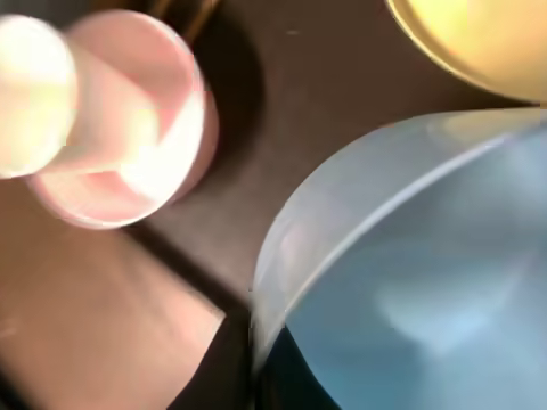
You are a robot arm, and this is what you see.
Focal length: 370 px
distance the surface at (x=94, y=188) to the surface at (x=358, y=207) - 20.9 cm
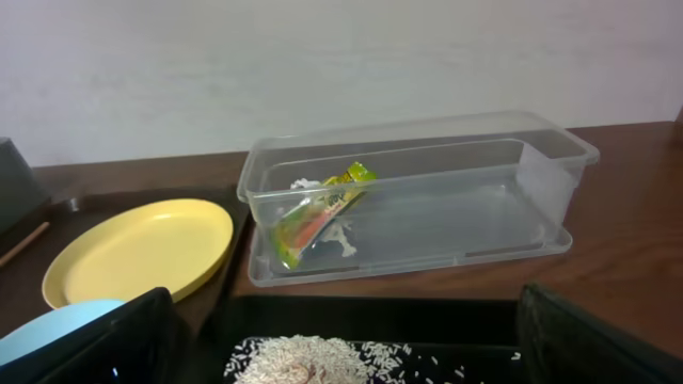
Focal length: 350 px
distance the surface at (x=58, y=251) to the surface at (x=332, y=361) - 36.4 cm
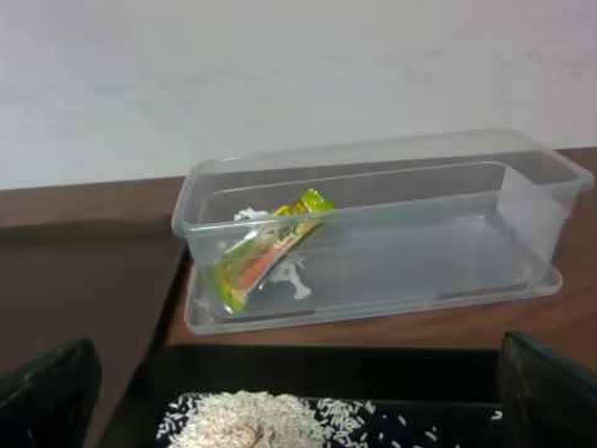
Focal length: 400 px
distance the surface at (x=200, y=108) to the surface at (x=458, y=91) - 35.9 cm
